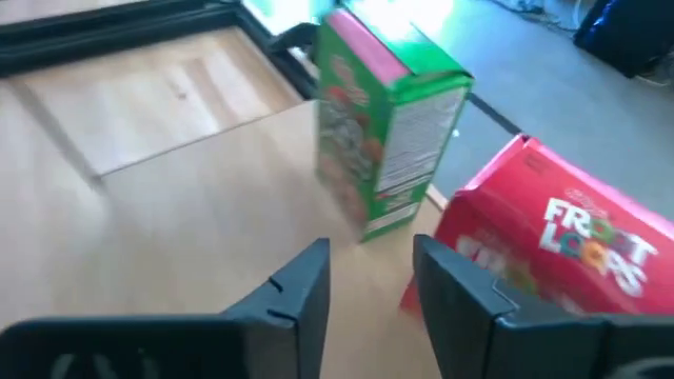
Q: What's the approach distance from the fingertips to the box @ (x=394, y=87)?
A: Something like 0.044 metres.
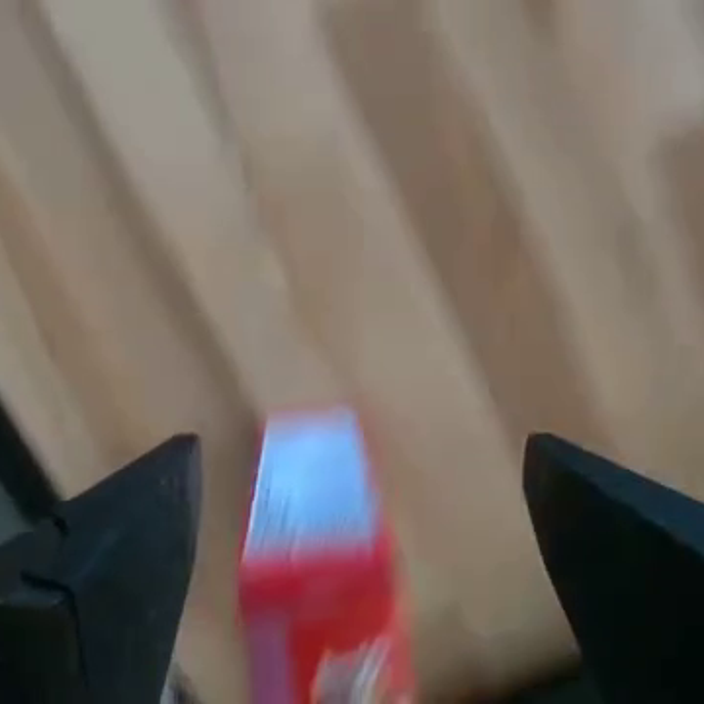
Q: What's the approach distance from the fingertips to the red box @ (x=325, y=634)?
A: Something like 0.027 metres.
